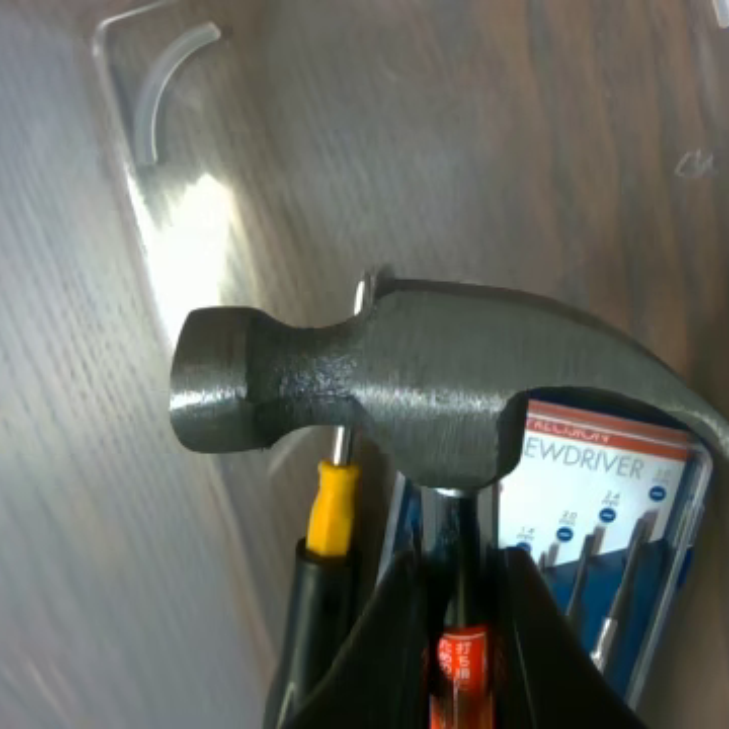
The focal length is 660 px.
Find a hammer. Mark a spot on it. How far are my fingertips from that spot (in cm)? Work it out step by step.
Where the fingertips would meet: pixel (452, 603), depth ~ 9.5 cm
Hammer: pixel (422, 373), depth ~ 8.0 cm
Ahead = object depth - fingertip depth = 8.0 - 9.5 = -1.5 cm
Right of the fingertips ~ -0.4 cm
Down from the fingertips ~ -3.3 cm
Total distance = sqrt(ahead**2 + right**2 + down**2) = sqrt((-1.5)**2 + (-0.4)**2 + (-3.3)**2) = 3.6 cm
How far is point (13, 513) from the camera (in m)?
0.196
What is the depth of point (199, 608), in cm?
19.6
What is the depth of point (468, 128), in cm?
15.8
